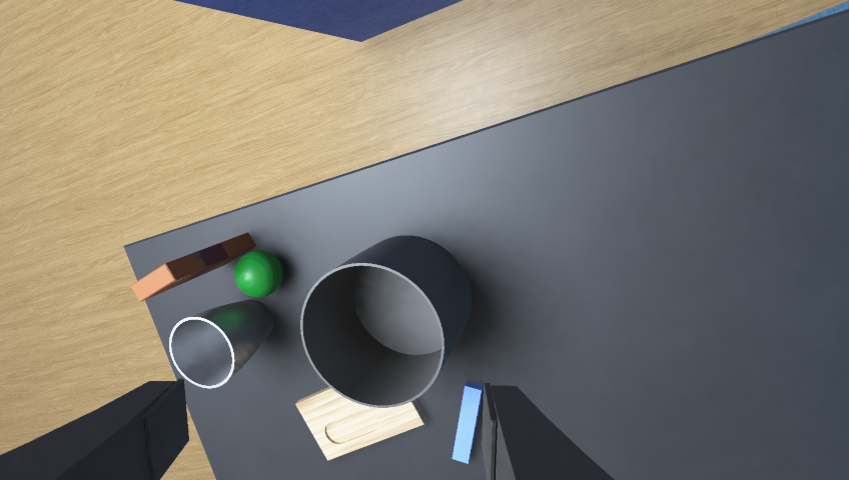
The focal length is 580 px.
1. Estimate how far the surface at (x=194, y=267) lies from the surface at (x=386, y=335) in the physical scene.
Around 173 millimetres
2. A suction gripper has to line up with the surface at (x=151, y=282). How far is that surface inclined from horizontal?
Around 0 deg
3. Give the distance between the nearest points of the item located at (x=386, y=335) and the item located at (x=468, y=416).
Around 36 millimetres
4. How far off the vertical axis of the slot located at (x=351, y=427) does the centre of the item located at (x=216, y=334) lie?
Around 139 millimetres
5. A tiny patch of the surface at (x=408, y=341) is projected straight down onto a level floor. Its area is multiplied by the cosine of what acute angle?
Around 0 deg
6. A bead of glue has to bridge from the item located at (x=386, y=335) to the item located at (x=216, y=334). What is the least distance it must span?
Around 76 millimetres
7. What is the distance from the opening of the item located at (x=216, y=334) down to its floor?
Around 79 millimetres
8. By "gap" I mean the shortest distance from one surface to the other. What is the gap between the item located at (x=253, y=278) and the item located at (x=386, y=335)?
Around 62 millimetres
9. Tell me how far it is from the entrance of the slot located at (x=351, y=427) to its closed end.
Around 3 millimetres
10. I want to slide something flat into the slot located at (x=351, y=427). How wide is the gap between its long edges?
Around 24 millimetres
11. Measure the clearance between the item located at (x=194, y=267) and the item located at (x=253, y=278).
Around 3 millimetres
